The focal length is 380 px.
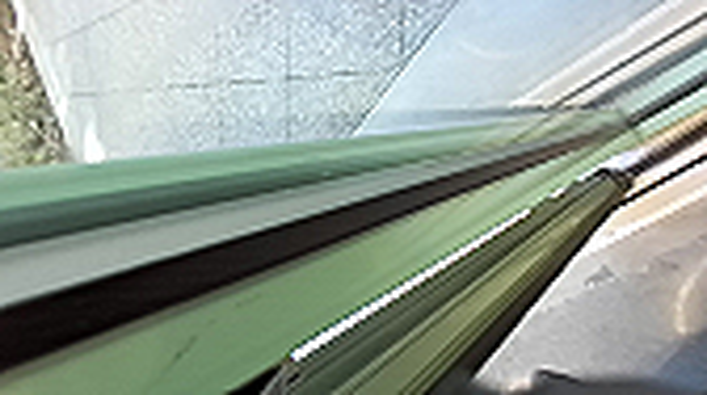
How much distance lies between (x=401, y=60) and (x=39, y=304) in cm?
110.1

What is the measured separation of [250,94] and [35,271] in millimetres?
1363

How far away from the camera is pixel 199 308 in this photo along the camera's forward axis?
0.518 feet

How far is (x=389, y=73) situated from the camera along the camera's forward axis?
44.35 inches

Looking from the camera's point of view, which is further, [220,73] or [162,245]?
[220,73]

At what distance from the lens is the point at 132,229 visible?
159mm

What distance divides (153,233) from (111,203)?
0.99 inches

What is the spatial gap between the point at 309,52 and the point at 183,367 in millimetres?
1199

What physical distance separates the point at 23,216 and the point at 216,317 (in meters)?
0.083

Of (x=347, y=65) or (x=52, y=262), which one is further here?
(x=347, y=65)

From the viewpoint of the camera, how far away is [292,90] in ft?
4.274

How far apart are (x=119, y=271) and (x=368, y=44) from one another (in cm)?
111.5

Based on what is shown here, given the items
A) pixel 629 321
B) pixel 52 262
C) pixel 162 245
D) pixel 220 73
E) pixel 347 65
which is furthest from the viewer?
pixel 220 73

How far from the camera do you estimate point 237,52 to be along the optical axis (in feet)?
4.537

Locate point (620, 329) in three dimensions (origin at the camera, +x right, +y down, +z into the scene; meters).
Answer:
(0.621, 0.307, 0.873)

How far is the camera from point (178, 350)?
0.534ft

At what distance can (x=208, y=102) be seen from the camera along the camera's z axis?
4.980 ft

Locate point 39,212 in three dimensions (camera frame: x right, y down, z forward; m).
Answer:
(-0.122, 0.006, 0.148)

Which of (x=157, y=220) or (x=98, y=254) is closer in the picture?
(x=98, y=254)

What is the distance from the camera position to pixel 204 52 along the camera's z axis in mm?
1464

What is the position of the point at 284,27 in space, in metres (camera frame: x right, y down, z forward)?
(-0.225, -0.567, 1.256)

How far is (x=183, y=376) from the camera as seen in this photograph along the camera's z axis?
0.173 m

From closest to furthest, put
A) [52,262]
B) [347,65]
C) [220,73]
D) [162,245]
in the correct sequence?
[52,262] < [162,245] < [347,65] < [220,73]
